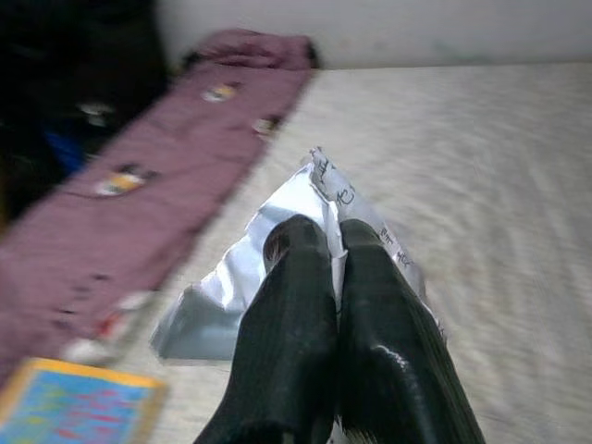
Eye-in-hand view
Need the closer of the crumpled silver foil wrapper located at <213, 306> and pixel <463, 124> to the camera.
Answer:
crumpled silver foil wrapper located at <213, 306>
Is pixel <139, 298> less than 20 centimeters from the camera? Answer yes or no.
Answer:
no
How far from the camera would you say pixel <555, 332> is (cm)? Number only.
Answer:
43.6
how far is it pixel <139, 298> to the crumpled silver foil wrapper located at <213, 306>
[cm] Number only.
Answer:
46.6
